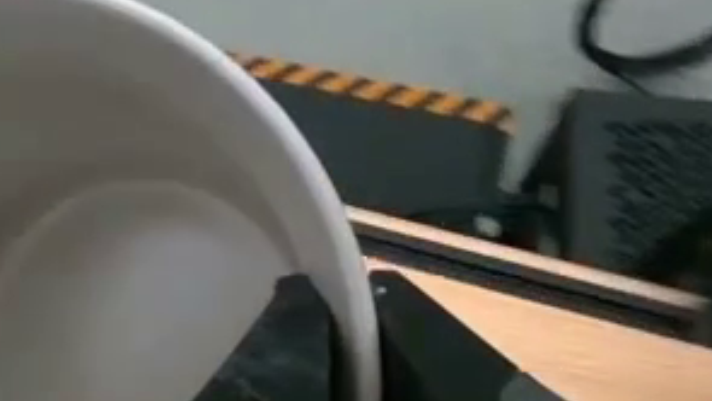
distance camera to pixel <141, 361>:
15.5 centimetres
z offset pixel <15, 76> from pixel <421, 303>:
2.1 centimetres
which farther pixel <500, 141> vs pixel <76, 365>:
pixel <500, 141>
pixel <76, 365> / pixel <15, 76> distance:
6.5 centimetres
